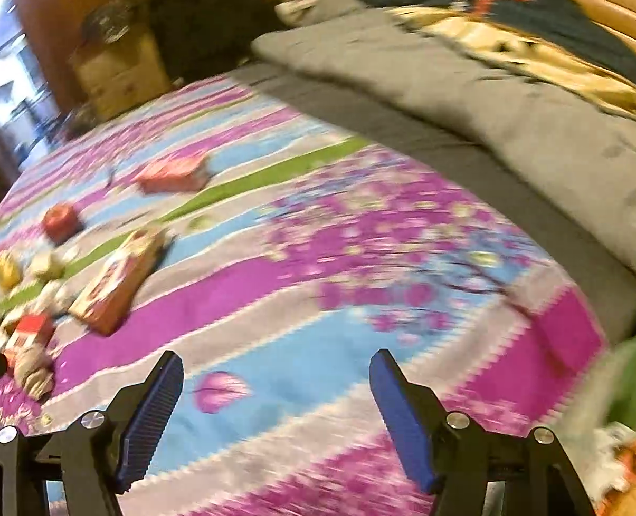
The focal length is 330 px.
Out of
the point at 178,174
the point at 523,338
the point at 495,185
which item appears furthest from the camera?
the point at 178,174

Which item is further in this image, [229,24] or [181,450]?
[229,24]

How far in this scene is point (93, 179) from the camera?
61.3 centimetres

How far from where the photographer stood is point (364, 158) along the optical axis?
46.9 cm

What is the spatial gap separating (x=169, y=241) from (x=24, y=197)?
2.535ft

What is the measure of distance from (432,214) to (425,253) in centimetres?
6.7

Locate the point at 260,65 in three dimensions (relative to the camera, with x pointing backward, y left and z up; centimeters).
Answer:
(-115.0, 20.9, 79.8)

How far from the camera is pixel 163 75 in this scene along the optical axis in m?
1.336

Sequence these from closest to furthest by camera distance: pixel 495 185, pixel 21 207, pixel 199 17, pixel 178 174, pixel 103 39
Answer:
pixel 495 185
pixel 178 174
pixel 21 207
pixel 103 39
pixel 199 17

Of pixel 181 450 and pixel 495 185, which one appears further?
pixel 495 185

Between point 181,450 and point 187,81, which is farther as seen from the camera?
point 187,81

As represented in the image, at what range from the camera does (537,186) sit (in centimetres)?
36.6

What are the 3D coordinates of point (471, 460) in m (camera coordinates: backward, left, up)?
(-0.057, -0.037, -0.045)

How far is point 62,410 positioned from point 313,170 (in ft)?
1.441

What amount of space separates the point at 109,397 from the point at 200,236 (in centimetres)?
22.4

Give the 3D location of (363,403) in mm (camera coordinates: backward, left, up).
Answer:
(-217, -36, -104)

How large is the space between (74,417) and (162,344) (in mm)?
115

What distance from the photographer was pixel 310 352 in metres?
0.253

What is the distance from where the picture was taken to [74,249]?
420 millimetres

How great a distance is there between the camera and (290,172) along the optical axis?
0.467 meters

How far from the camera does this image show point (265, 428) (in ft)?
0.685

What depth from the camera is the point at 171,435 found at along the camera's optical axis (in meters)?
0.203

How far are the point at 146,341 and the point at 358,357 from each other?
7.80 inches
